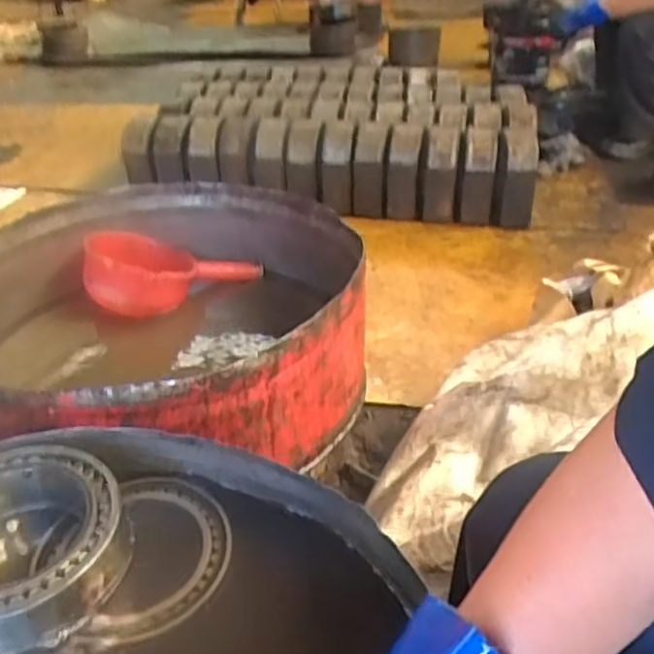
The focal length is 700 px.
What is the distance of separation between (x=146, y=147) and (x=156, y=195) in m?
1.153

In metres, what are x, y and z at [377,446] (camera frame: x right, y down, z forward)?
(0.084, 0.197, 1.144)

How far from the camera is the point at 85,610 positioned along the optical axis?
0.549 m

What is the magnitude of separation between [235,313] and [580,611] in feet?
2.858

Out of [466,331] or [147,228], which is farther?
[466,331]

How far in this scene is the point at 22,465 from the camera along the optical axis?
24.69 inches

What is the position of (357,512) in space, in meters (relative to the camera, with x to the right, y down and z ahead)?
(0.025, 0.150, 0.562)

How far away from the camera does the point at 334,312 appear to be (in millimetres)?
828

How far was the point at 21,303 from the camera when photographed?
1.133m

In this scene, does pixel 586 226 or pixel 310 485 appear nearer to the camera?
pixel 310 485

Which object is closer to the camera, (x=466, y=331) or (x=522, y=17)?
(x=466, y=331)

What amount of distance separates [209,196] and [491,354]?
1.768 feet

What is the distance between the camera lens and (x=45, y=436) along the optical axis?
65.4 centimetres

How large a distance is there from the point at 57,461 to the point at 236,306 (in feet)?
1.785

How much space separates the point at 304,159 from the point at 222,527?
4.880 feet

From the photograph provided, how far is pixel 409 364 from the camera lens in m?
1.305

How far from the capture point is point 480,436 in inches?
34.15

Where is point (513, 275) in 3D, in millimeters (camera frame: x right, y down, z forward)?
(412, -115, 1539)

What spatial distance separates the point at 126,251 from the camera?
1.149m

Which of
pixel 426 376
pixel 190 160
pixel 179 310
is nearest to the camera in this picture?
pixel 179 310

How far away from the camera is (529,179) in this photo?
1791 mm

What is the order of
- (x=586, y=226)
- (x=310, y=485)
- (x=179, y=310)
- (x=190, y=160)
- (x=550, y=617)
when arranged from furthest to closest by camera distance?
1. (x=190, y=160)
2. (x=586, y=226)
3. (x=179, y=310)
4. (x=310, y=485)
5. (x=550, y=617)

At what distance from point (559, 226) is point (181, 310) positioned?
1005mm
